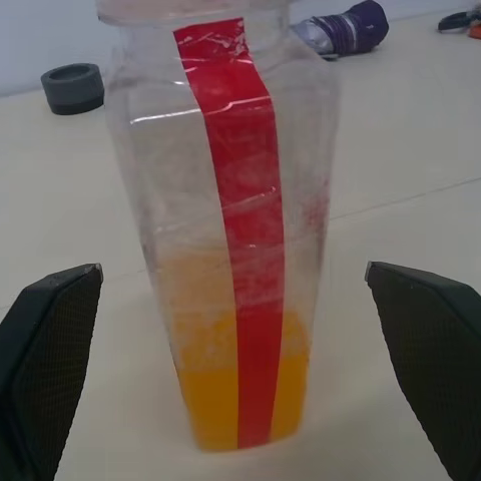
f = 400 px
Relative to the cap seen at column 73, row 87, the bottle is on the right in the image.
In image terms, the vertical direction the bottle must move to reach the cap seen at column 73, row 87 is up.
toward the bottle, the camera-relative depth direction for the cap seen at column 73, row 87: closer
